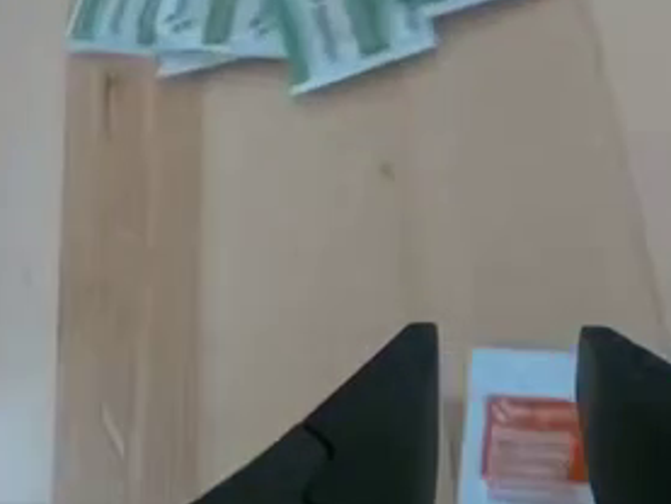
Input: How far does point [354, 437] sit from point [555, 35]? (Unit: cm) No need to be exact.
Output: 12
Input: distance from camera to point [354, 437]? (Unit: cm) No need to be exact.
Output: 7
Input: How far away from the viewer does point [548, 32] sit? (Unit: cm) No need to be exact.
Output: 16
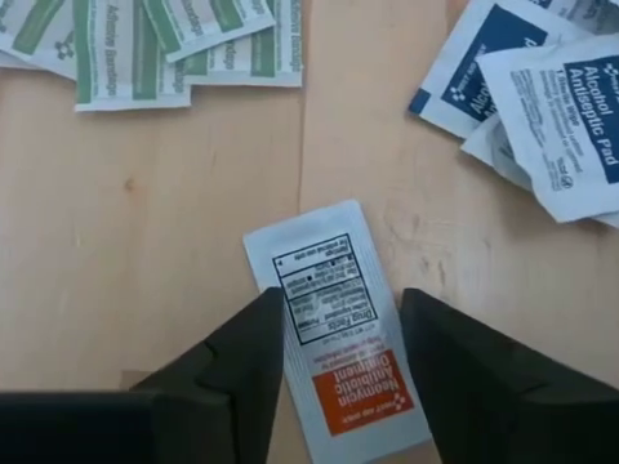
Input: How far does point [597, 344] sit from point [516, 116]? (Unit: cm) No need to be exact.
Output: 6
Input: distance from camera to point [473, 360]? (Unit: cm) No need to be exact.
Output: 7
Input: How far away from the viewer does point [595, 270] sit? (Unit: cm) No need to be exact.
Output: 12
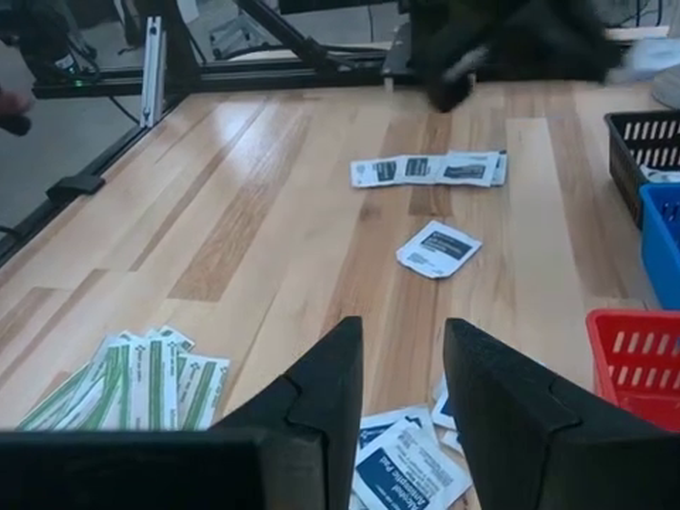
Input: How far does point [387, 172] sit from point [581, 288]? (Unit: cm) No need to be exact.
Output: 22
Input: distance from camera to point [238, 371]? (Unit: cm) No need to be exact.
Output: 30
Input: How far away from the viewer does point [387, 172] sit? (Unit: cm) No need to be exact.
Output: 46
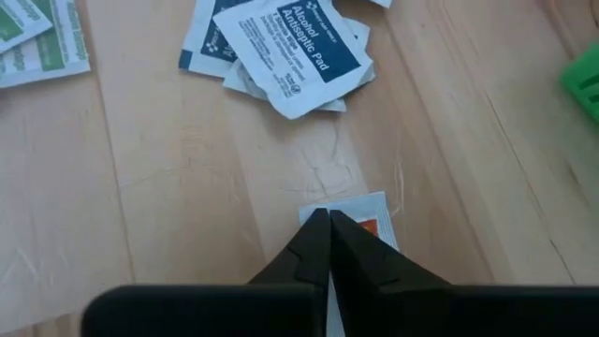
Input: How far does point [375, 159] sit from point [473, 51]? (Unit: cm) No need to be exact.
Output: 7
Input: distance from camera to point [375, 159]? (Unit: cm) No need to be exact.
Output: 12
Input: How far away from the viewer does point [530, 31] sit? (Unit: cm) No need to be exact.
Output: 14
